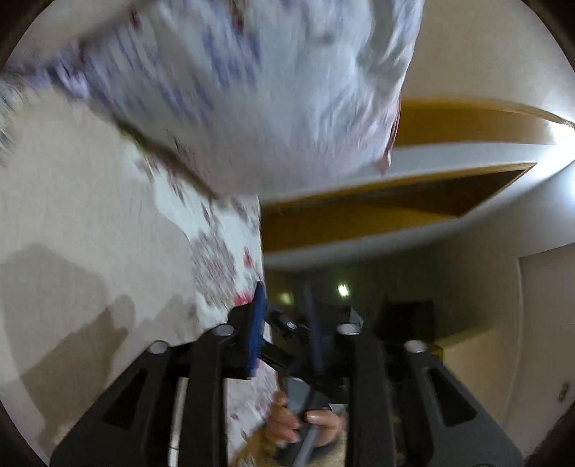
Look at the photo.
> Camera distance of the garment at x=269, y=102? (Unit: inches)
I'd say 8.4 inches.
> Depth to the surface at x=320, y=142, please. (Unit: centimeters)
Somewhere near 29.7 centimeters.
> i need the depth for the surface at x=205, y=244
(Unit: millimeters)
Close to 305 millimeters.
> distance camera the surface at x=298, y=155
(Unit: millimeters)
Its depth is about 316 millimeters.
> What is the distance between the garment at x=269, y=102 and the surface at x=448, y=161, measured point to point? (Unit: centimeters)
The distance is about 76.2 centimeters.
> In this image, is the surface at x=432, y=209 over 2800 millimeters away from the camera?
No.
